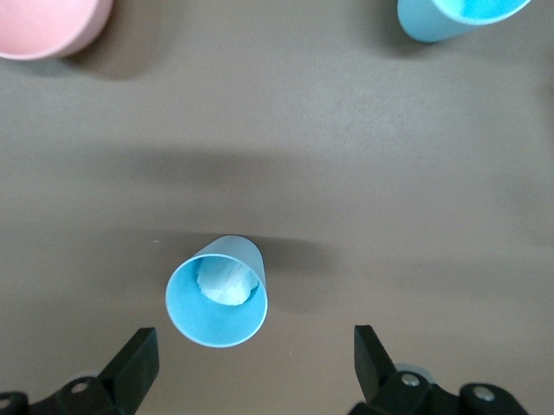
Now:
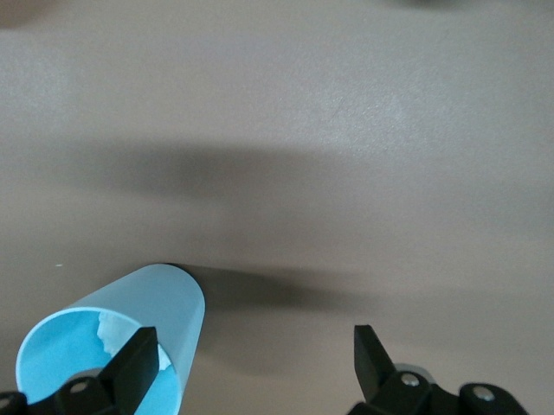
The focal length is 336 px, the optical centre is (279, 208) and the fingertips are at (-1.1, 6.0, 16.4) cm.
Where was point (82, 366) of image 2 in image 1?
[191, 301]
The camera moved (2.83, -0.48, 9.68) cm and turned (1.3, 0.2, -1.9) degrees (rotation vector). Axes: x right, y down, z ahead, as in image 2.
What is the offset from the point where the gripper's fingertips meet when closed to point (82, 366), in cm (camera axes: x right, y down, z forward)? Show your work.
Same point in image 1: (191, 301)
Lens distortion: small
Without the rotation = (191, 301) rotated by (-1.3, -0.2, 1.9) degrees = (186, 306)
Parallax in x = 186 - 82 = 104 px
Pixels from centre = 186 - 279 = -93 px
Depth = (focal length * move right - pixels from centre * move ahead) / parallax = (336 * 2.83 - (-93) * 9.68) / 104 = (950.88 - (-900.24)) / 104 = 1851.12 / 104 = 17.8 cm
Right of the camera = (x - centre x) * depth / focal length = (82 - 279) * 17.8 / 336 = -10.4 cm
Down from the camera = (y - centre y) * depth / focal length = (366 - 208) * 17.8 / 336 = 8.4 cm
From the fingertips = (right, down, depth) - fingertips = (-10.4, 8.4, 17.8) - (-1.1, 6.0, 16.4) = (-9.3, 2.4, 1.4) cm
Would closing now pinch that exact spot? no
